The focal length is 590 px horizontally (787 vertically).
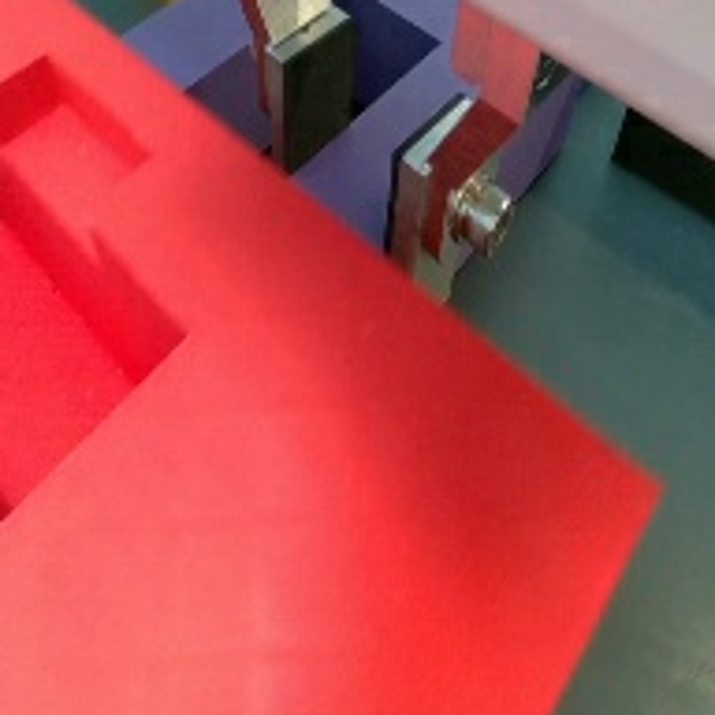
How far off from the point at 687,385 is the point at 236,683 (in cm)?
13.3

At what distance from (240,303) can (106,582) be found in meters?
0.037

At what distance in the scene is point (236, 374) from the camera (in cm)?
8.6

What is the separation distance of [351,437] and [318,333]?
0.59 inches

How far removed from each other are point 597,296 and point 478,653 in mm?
119

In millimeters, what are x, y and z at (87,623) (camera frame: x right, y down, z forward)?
(-33, 24, 68)

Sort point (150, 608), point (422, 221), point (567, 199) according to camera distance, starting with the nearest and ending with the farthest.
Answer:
point (150, 608) → point (422, 221) → point (567, 199)

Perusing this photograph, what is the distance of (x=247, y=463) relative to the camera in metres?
0.079

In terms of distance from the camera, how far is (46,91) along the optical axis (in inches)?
5.06

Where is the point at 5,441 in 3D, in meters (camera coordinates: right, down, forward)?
(-0.084, 0.015, 0.133)

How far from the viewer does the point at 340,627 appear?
0.069 meters

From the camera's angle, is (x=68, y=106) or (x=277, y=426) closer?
(x=277, y=426)

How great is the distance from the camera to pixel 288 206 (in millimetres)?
103

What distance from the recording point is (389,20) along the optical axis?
18.0cm

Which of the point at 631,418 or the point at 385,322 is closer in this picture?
the point at 385,322

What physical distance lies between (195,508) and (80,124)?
8.6cm

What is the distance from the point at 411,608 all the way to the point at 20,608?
0.048 metres

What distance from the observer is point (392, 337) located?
9.0cm

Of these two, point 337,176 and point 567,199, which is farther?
point 567,199

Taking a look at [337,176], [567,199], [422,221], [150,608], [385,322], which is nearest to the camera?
[150,608]

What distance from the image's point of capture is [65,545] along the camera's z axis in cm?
7.3

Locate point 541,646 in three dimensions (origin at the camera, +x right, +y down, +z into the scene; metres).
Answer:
(0.021, 0.025, 0.069)

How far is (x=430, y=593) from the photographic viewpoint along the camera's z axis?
0.071 m
